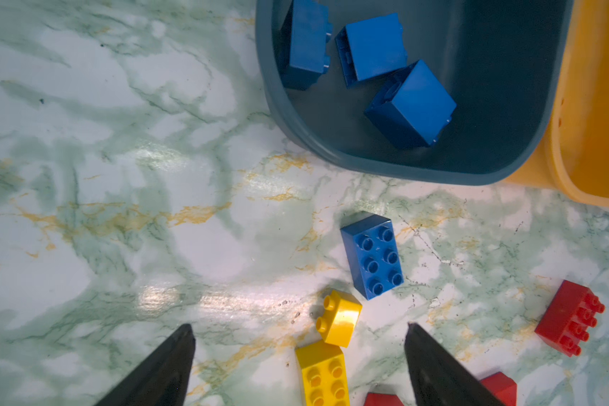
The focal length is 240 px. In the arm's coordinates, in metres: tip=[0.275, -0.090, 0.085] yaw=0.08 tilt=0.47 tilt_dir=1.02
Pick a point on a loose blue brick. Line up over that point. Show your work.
Loose blue brick: at (373, 256)
Where the gripper would land: (261, 266)
Error right in the picture: about 0.076 m
Error up in the picture: about 0.006 m
Picture right, in the arm's axes = (cos(yaw), sin(yaw)) = (cos(0.08), sin(0.08)) = (0.997, 0.080)
Picture up, in the arm's axes = (-sin(yaw), cos(yaw)) = (-0.080, 0.997)
Move = error right * picture right + error up * picture up = 0.076 * (0.997, 0.080) + 0.006 * (-0.080, 0.997) = (0.075, 0.012) m
Goal = tip + move = (0.275, -0.090) + (0.075, 0.012) = (0.350, -0.078) m
Length of the move = sqrt(0.075^2 + 0.012^2) = 0.076 m
Lined up already (within 0.02 m)? 0.076 >= 0.02, so no
